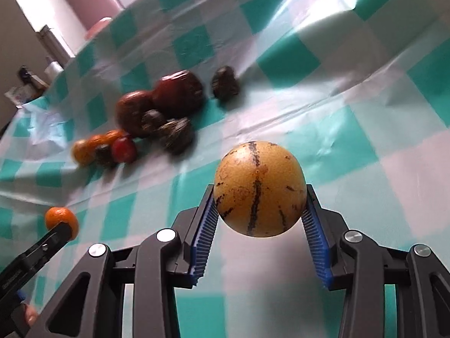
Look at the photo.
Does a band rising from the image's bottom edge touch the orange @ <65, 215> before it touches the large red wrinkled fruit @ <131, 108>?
yes

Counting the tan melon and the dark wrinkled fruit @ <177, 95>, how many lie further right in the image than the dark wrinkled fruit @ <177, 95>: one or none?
one

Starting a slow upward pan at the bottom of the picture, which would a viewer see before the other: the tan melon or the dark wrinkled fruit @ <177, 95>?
the tan melon

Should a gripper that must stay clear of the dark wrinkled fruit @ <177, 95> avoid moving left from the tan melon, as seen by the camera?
yes

